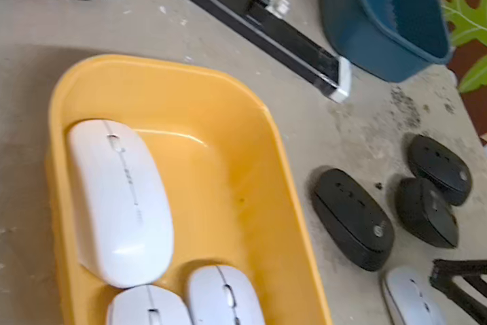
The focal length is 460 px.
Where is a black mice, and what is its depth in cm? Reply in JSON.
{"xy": [433, 163], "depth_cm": 52.9}
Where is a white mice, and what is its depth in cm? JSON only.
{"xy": [415, 313], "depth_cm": 41.4}
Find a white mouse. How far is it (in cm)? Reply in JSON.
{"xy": [220, 296], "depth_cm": 30.8}
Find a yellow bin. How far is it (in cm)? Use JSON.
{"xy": [202, 121], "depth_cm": 35.6}
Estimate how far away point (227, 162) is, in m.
0.37
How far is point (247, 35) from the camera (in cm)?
45.3
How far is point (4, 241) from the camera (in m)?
0.27
